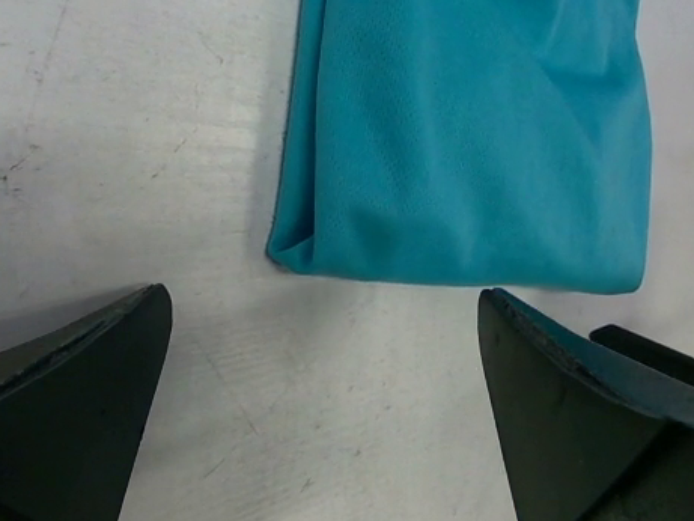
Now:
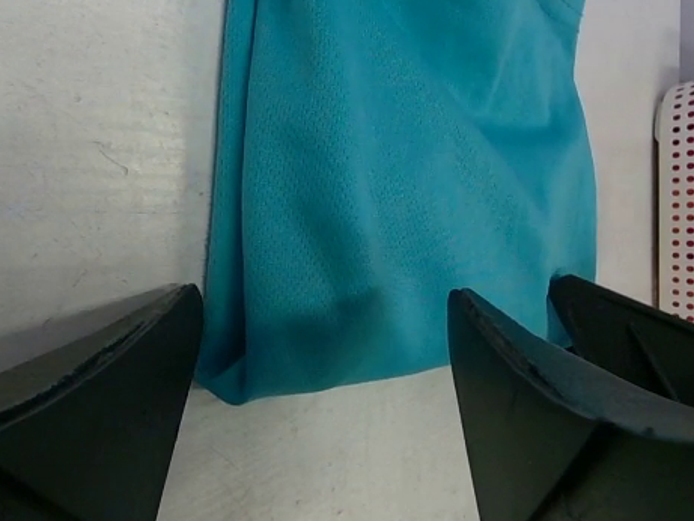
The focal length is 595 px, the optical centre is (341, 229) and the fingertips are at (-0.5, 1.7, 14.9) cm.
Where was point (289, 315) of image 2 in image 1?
[354, 201]
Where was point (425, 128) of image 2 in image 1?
[484, 51]
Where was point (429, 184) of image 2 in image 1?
[487, 100]
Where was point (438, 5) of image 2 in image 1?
out of view
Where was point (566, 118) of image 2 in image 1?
[625, 69]
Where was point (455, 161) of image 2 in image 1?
[511, 88]
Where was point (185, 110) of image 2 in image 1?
[271, 16]
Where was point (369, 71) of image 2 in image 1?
out of view
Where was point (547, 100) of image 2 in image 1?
[606, 49]
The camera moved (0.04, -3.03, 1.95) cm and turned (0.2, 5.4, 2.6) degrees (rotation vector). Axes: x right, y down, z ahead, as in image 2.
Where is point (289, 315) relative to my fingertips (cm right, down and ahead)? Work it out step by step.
Same point in image 1: (354, 201)
Lens distortion: small
With the camera's turn undone = (354, 201) rotated by (-0.2, -5.4, -2.6) degrees = (297, 204)
Disparity in y = 204 - 315 = -111 px
Pixels from centre = 204 - 229 = -25 px
Depth = (focal length * move down - pixels from centre * move ahead) / disparity = (595 * (-3.03) - (-25) * 1.95) / (-111) = (-1802.85 - (-48.75)) / (-111) = -1754.1 / (-111) = 15.8 cm
Right of the camera = (x - centre x) * depth / focal length = (289 - 341) * 15.8 / 595 = -1.4 cm
Down from the camera = (y - centre y) * depth / focal length = (315 - 229) * 15.8 / 595 = 2.3 cm
From the fingertips = (right, down, depth) - fingertips = (-1.4, 2.3, 15.8) - (-0.5, 1.7, 14.9) = (-0.9, 0.6, 0.9) cm
Between the fingers? maybe
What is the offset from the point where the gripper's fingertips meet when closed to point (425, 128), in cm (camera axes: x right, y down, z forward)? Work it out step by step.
Same point in image 1: (484, 51)
Lens distortion: small
With the camera's turn undone = (484, 51) rotated by (-0.2, -5.4, -2.6) degrees = (418, 51)
Disparity in y = 51 - 128 = -77 px
Pixels from centre = 51 - 229 = -178 px
Depth = (focal length * move down - pixels from centre * move ahead) / disparity = (595 * (-3.03) - (-178) * 1.95) / (-77) = (-1802.85 - (-347.1)) / (-77) = -1455.75 / (-77) = 18.9 cm
Right of the camera = (x - centre x) * depth / focal length = (425 - 341) * 18.9 / 595 = 2.7 cm
Down from the camera = (y - centre y) * depth / focal length = (128 - 229) * 18.9 / 595 = -3.2 cm
From the fingertips = (right, down, depth) - fingertips = (2.7, -3.2, 18.9) - (-0.5, 1.7, 14.9) = (3.2, -4.9, 4.0) cm
Between the fingers? no
